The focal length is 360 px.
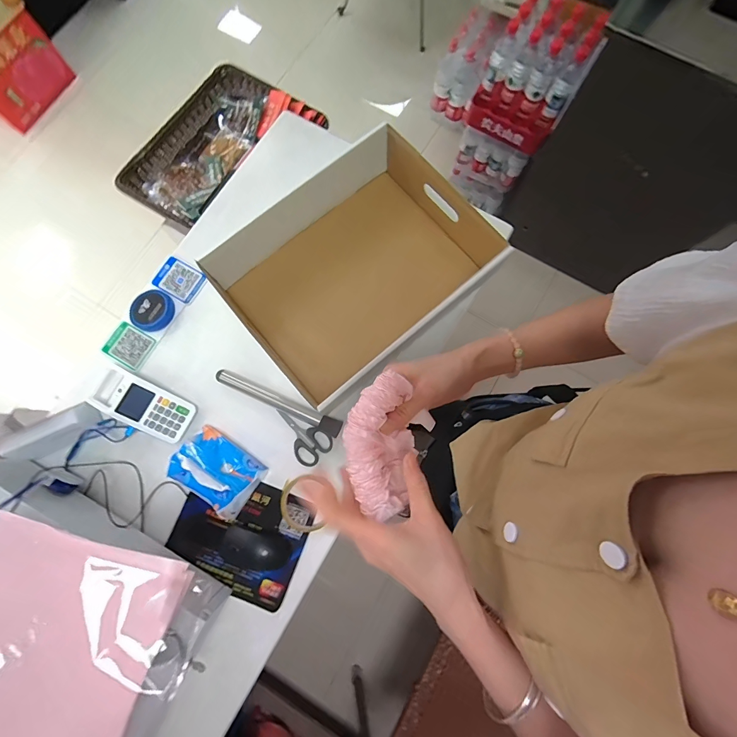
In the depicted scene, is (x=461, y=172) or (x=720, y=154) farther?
(x=461, y=172)

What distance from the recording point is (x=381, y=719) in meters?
1.071

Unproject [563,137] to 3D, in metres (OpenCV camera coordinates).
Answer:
(0.588, -0.696, 1.070)

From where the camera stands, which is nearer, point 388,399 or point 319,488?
point 388,399

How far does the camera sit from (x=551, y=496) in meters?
0.247

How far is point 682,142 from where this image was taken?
37.15 inches

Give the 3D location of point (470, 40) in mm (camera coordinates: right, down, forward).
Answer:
(363, -1169, 1266)

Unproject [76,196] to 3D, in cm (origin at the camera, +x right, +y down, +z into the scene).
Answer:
(-136.3, -80.3, 166.1)

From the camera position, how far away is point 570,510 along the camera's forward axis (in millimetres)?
231

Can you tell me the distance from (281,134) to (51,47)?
1.324 metres

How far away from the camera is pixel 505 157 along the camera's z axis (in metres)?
1.188

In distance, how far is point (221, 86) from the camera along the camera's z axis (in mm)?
874

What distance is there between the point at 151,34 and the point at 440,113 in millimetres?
1377

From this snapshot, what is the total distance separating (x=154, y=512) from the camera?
0.591 meters

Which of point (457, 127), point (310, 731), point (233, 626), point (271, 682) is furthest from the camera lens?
point (457, 127)

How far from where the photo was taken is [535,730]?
280 millimetres

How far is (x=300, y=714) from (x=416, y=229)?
138.6 centimetres

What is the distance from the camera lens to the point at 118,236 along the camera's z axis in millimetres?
1828

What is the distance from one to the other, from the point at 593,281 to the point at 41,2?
242.2cm

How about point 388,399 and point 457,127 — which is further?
point 457,127

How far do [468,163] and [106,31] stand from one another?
66.36 inches

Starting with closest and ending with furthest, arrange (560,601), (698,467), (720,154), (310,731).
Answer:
(698,467) < (560,601) < (720,154) < (310,731)

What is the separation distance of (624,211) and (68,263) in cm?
241.0
